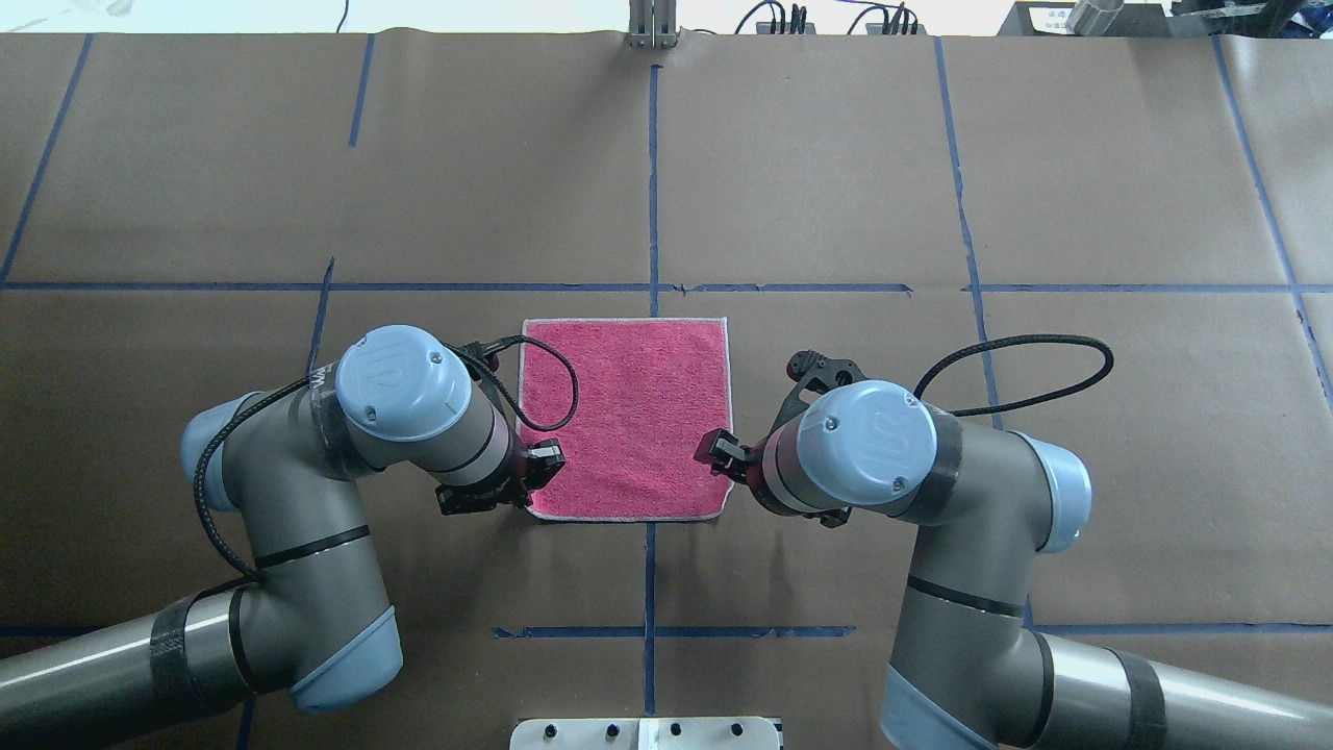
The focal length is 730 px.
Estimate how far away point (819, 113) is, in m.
0.989
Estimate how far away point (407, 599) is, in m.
0.764
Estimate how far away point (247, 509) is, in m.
0.488
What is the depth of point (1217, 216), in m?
0.937
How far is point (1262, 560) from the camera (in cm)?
79.0
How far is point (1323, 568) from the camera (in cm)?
78.7
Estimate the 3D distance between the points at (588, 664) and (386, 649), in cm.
28.6
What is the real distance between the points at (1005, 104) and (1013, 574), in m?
0.766
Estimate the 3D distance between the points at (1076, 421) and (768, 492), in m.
0.464
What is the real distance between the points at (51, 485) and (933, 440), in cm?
91.2
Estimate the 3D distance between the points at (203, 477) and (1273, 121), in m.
1.305
